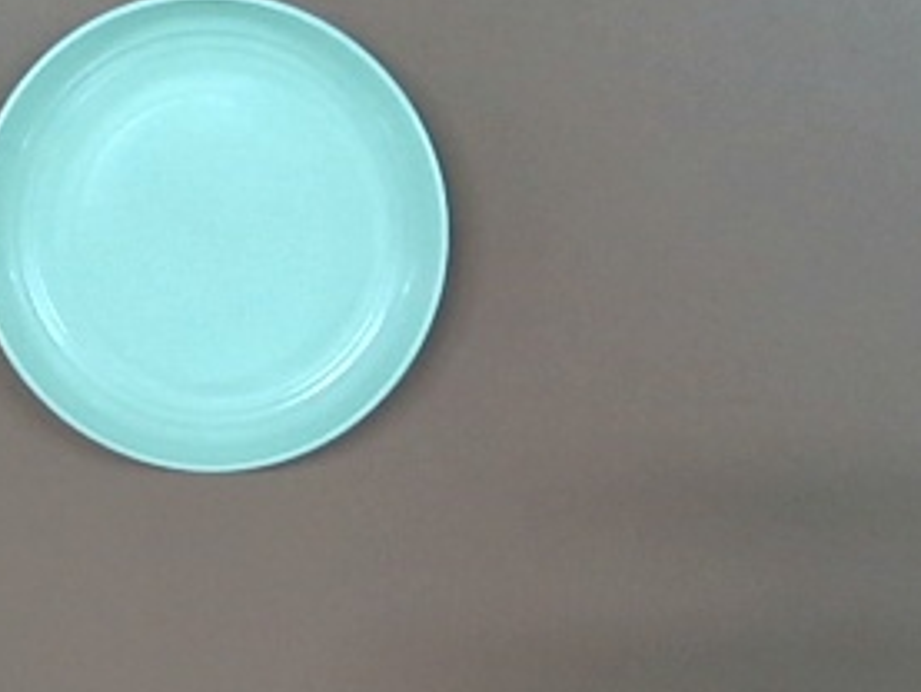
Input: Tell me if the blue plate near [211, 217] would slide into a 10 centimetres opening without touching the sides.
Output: no
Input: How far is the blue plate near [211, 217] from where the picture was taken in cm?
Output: Approximately 55.6 centimetres.
